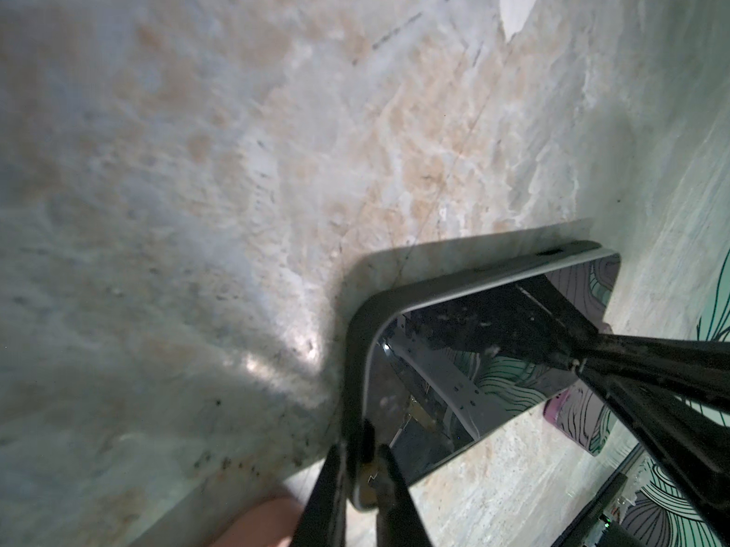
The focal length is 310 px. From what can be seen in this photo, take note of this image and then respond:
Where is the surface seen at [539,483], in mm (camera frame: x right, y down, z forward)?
(135, 152, 242)

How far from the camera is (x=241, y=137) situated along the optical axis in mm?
60

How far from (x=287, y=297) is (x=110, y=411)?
1.57 inches

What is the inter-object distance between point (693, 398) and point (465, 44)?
0.154 meters

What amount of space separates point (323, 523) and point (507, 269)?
9.1 cm

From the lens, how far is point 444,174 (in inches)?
3.70

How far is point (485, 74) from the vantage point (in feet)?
0.304

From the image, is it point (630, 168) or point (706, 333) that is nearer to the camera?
point (630, 168)

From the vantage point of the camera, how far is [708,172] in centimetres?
26.2

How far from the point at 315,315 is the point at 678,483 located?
0.547 feet

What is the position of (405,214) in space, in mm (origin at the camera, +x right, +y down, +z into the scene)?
(11, -16, 89)

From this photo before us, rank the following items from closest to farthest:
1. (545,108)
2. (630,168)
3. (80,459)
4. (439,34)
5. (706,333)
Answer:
(80,459), (439,34), (545,108), (630,168), (706,333)

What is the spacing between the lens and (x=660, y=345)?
0.488ft

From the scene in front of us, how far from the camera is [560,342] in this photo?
146 millimetres

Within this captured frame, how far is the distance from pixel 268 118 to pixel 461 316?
7.6cm

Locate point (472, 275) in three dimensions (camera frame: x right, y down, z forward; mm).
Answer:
(36, 1, 106)

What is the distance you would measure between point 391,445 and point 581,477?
343 mm

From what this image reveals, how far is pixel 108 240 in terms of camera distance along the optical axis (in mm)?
53

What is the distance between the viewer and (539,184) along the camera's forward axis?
0.124 meters

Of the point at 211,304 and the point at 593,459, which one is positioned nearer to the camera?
the point at 211,304

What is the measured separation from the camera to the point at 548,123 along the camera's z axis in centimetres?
11.7

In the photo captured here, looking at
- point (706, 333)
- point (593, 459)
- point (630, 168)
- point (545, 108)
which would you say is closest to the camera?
point (545, 108)

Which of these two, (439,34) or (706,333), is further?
(706,333)
